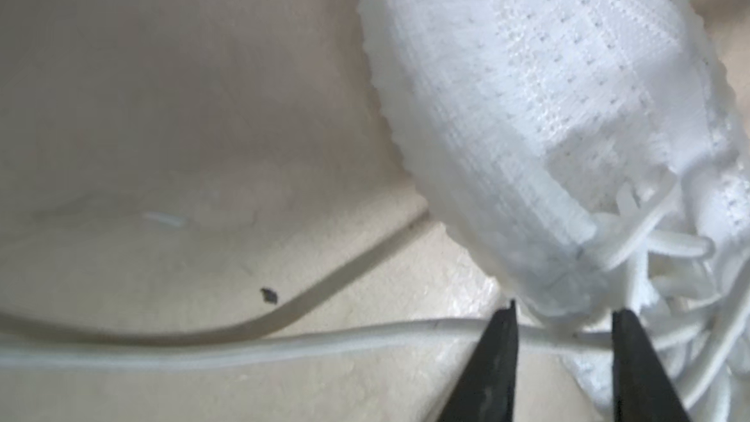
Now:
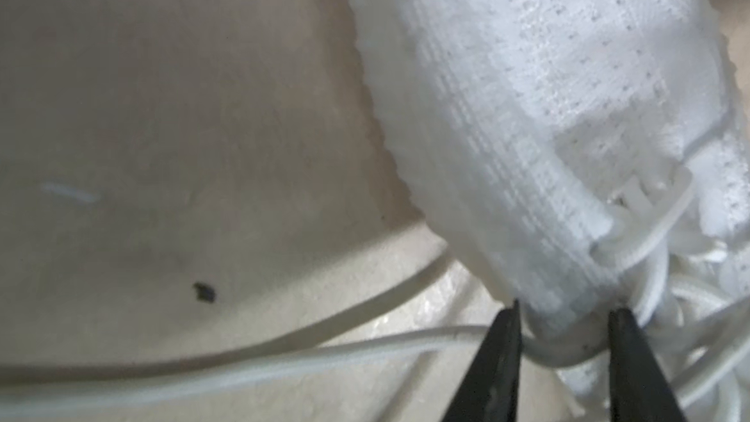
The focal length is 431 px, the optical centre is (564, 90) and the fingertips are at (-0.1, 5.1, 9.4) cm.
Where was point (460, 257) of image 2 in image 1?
[474, 260]
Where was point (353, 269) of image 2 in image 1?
[388, 273]
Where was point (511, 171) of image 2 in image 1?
[499, 187]
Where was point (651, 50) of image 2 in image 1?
[633, 64]
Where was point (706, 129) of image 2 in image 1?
[694, 134]
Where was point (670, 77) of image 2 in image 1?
[654, 88]
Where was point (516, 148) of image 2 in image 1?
[501, 166]
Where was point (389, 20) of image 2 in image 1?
[392, 62]
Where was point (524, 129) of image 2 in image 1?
[509, 149]
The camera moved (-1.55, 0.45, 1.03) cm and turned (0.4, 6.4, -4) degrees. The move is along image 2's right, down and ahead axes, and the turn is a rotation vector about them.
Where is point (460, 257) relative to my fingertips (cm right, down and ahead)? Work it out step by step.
Match in image 1: (474, 260)
Lens distortion: small
Corrected for the turn = (474, 260) rotated by (-0.4, -6.4, 4) degrees = (410, 260)
Disparity in x = 410 - 460 = -50 px
Pixels from centre = 410 - 564 = -154 px
Depth = (focal length · move right - pixels from centre · move ahead) / disparity = (431 · (-1.55) - (-154) · 1.03) / (-50) = (-668.05 - (-158.62)) / (-50) = -509.43 / (-50) = 10.2 cm
Right of the camera ≈ -2.5 cm
Down from the camera ≈ 3.7 cm
From the fingertips = (right, down, depth) - fingertips = (-2.5, 3.7, 10.2) - (-0.1, 5.1, 9.4) = (-2.4, -1.4, 0.8) cm
Between the fingers? maybe
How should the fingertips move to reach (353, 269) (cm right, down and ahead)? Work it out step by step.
Match in image 1: (388, 273)
Lens distortion: small
Corrected for the turn = (388, 273) rotated by (-0.4, -6.4, 4) degrees = (315, 272)
Disparity in x = 315 - 353 = -38 px
Pixels from centre = 315 - 564 = -249 px
Depth = (focal length · move right - pixels from centre · move ahead) / disparity = (431 · (-1.55) - (-249) · 1.03) / (-38) = (-668.05 - (-256.47)) / (-38) = -411.58 / (-38) = 10.8 cm
Right of the camera ≈ -5.3 cm
Down from the camera ≈ 4.2 cm
From the fingertips = (right, down, depth) - fingertips = (-5.3, 4.2, 10.8) - (-0.1, 5.1, 9.4) = (-5.2, -0.9, 1.4) cm
Between the fingers? no
